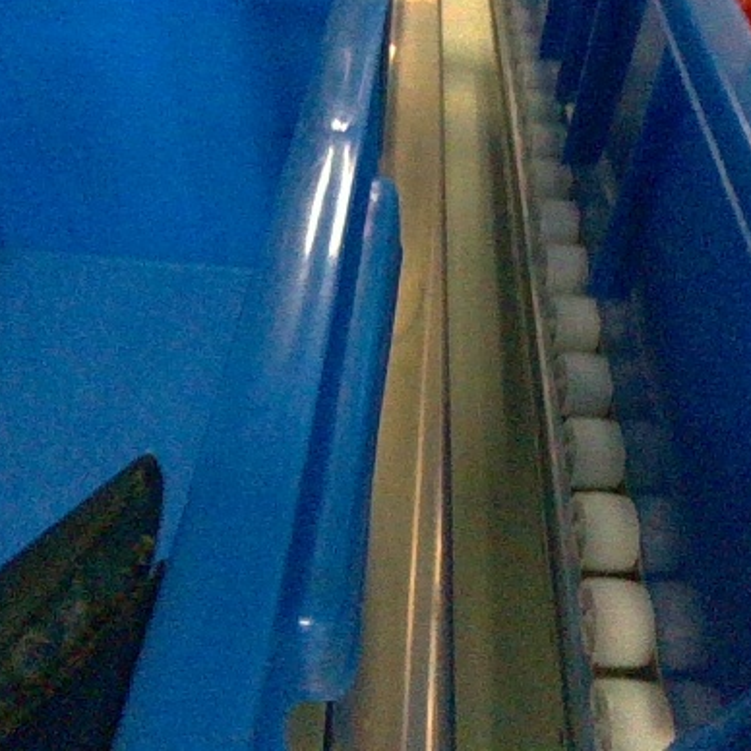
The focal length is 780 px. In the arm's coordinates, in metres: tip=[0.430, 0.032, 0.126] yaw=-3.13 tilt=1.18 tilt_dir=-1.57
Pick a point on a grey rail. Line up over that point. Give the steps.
Grey rail: at (426, 306)
Going straight down, the gripper lands at: (399, 710)
Gap right in the picture ≈ 0.009 m
Gap up in the picture ≈ 0.157 m
Picture right, in the arm's axes = (cos(yaw), sin(yaw)) = (cos(-3.13), sin(-3.13)) = (-1.000, -0.012)
Picture up, in the arm's axes = (-sin(yaw), cos(yaw)) = (0.012, -1.000)
Move = gap right * picture right + gap up * picture up = 0.009 * (-1.000, -0.012) + 0.157 * (0.012, -1.000) = (-0.007, -0.157) m
New position = tip + move = (0.430, 0.032) + (-0.007, -0.157) = (0.423, -0.125) m
Length of the move = sqrt((-0.007)^2 + (-0.157)^2) = 0.157 m
Lined up before moving (within 0.02 m)? 0.157 >= 0.02, so no
